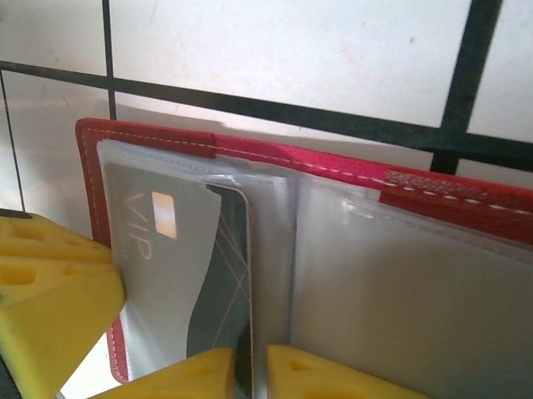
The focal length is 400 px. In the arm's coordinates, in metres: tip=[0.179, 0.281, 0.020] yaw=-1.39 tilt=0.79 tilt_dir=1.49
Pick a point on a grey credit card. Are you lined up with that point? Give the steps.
Grey credit card: pixel (179, 229)
Going straight down, the gripper lands at: (249, 367)
Gap right in the image ≈ -0.021 m
Gap up in the image ≈ 0.030 m
Image right, in the arm's axes = (cos(yaw), sin(yaw)) = (cos(-1.39), sin(-1.39)) = (0.180, -0.984)
Image up, in the arm's axes = (-sin(yaw), cos(yaw)) = (0.984, 0.180)
Move = gap right × image right + gap up × image up = -0.021 × (0.180, -0.984) + 0.030 × (0.984, 0.180) = (0.026, 0.026) m
New position = tip + move = (0.179, 0.281) + (0.026, 0.026) = (0.205, 0.307) m
Length of the move = √(0.026² + 0.026²) = 0.037 m
Lined up (within 0.02 m)? 0.037 ≥ 0.02, so no
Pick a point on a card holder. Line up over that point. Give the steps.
Card holder: pixel (417, 277)
Going straight down, the gripper lands at: (249, 367)
Gap right in the image ≈ 0.034 m
Gap up in the image ≈ 0.031 m
Image right, in the arm's axes = (cos(yaw), sin(yaw)) = (cos(-1.39), sin(-1.39)) = (0.180, -0.984)
Image up, in the arm's axes = (-sin(yaw), cos(yaw)) = (0.984, 0.180)
Move = gap right × image right + gap up × image up = 0.034 × (0.180, -0.984) + 0.031 × (0.984, 0.180) = (0.037, -0.028) m
New position = tip + move = (0.179, 0.281) + (0.037, -0.028) = (0.216, 0.253) m
Length of the move = √(0.037² + (-0.028)²) = 0.046 m
Lined up to begin with (within 0.02 m)? 0.046 ≥ 0.02, so no
